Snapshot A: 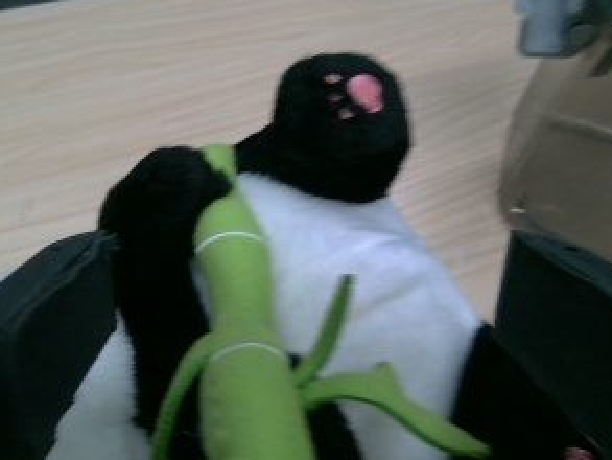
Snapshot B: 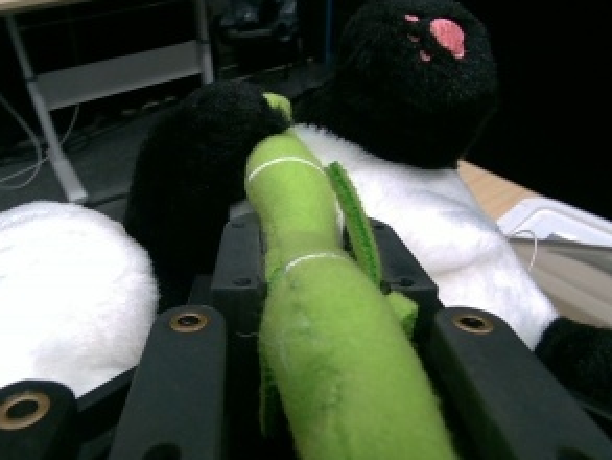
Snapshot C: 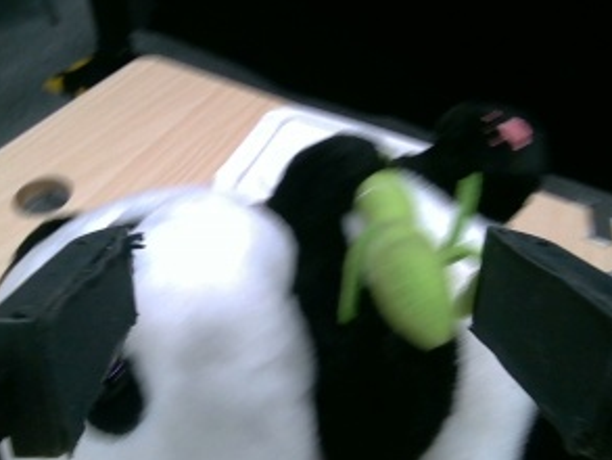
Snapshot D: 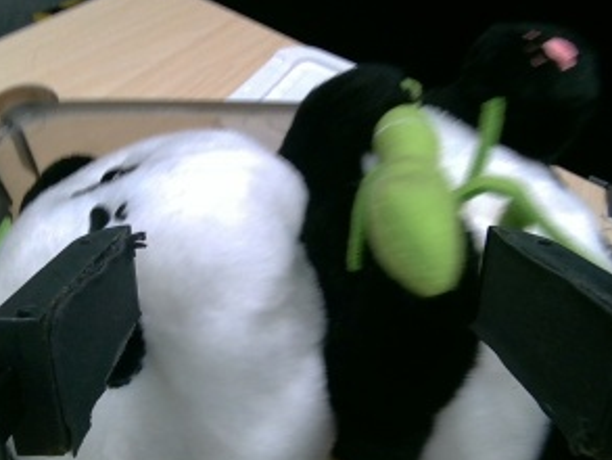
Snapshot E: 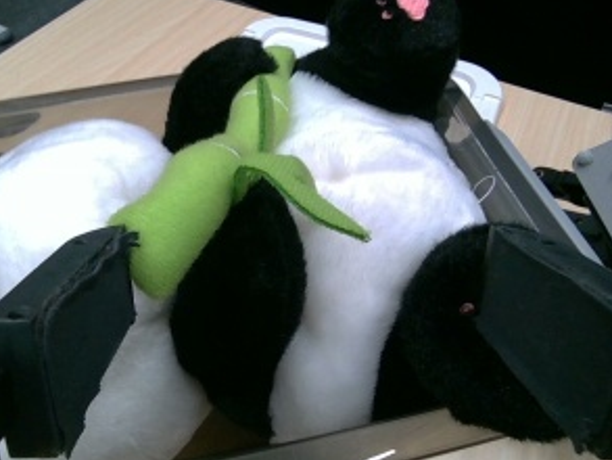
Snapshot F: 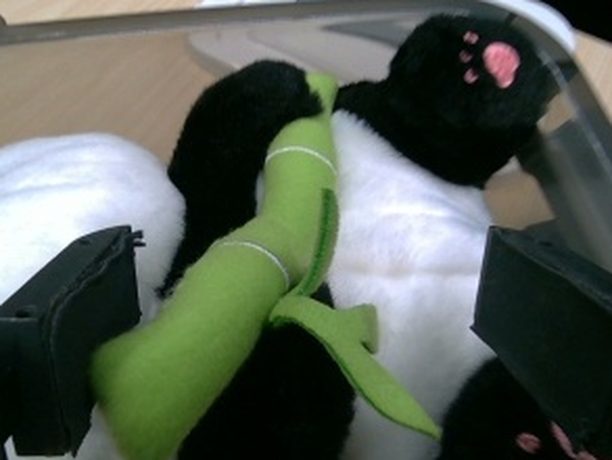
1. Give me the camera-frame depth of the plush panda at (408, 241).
132 mm.
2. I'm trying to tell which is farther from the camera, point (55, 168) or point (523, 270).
I think point (55, 168).
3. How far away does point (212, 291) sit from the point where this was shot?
Maybe 94 mm.
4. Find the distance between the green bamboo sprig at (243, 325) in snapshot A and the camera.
113 mm or so.
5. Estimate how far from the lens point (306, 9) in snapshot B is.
Roughly 2164 mm from the viewpoint.
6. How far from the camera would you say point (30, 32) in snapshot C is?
Somewhere near 1792 mm.
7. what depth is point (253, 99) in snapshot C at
I'd say 516 mm.
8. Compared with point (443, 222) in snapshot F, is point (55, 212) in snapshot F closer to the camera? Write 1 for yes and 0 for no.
1
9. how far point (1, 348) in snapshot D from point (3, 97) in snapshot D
Close to 370 mm.
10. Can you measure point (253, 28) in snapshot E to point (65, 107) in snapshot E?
I get 300 mm.
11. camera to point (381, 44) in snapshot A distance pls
The depth is 378 mm.
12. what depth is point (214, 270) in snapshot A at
I'd estimate 127 mm.
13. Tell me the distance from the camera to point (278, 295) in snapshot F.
Close to 105 mm.
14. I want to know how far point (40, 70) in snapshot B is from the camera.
Estimated at 1709 mm.
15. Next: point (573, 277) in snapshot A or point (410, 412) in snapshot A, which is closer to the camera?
It's point (573, 277) in snapshot A.
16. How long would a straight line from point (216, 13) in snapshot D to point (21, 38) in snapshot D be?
That's roughly 196 mm.
